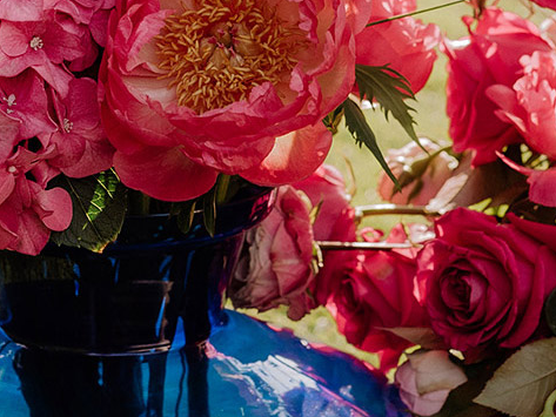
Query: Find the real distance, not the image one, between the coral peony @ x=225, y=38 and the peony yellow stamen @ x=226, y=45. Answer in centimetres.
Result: 0.3 cm
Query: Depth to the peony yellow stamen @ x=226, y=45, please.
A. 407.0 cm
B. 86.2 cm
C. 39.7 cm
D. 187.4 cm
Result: B. 86.2 cm
